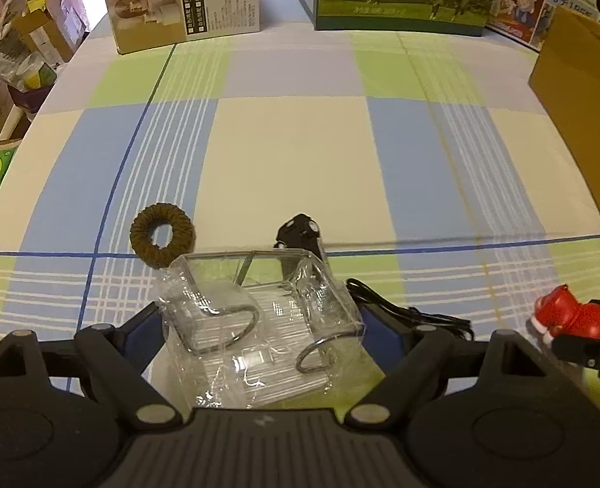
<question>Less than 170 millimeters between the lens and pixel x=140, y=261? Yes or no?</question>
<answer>no</answer>
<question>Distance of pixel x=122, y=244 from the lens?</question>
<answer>about 24.8 centimeters</answer>
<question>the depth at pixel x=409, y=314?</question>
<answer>about 21.7 centimeters</answer>
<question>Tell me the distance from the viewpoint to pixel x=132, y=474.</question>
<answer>about 4.4 centimeters</answer>
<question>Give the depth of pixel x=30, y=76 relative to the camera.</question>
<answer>about 66.8 centimeters</answer>
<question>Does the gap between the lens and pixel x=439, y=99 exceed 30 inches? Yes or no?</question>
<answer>no</answer>
